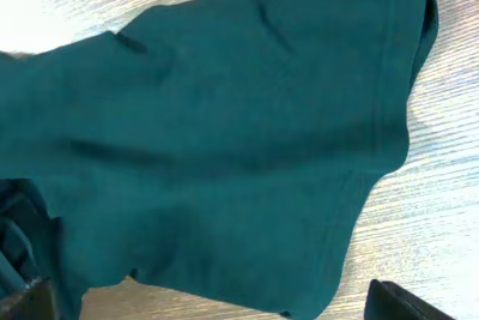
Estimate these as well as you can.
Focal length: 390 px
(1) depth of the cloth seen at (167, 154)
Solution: Around 25.4 centimetres.
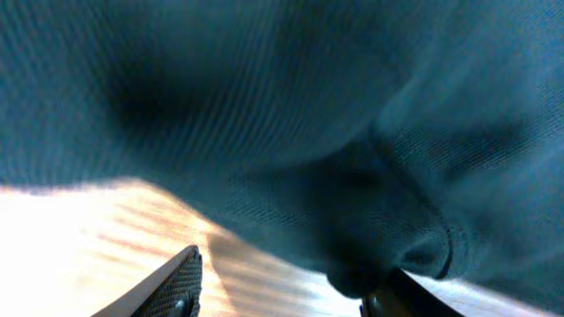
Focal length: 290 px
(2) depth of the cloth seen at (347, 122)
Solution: Around 9.3 centimetres.
